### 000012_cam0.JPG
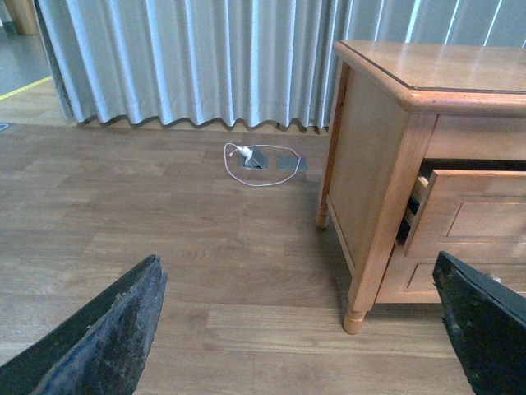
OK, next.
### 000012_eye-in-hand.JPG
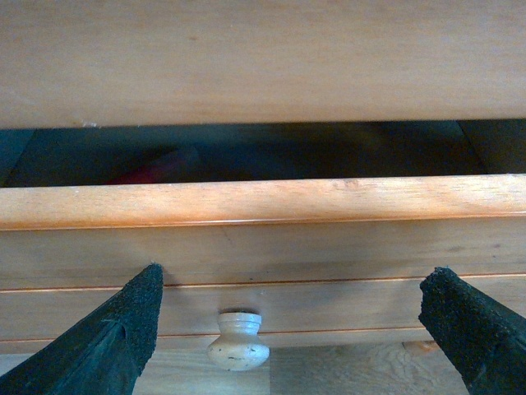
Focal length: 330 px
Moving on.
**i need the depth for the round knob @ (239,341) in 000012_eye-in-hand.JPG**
12.3 centimeters

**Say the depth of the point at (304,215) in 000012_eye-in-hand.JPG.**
7.9 centimeters

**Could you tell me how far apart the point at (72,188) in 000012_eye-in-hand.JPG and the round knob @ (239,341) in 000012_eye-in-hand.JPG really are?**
7.9 centimeters

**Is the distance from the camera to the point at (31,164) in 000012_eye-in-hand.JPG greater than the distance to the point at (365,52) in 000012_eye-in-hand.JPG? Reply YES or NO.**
YES

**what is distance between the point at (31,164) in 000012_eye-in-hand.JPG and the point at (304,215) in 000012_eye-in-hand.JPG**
23.3 centimeters

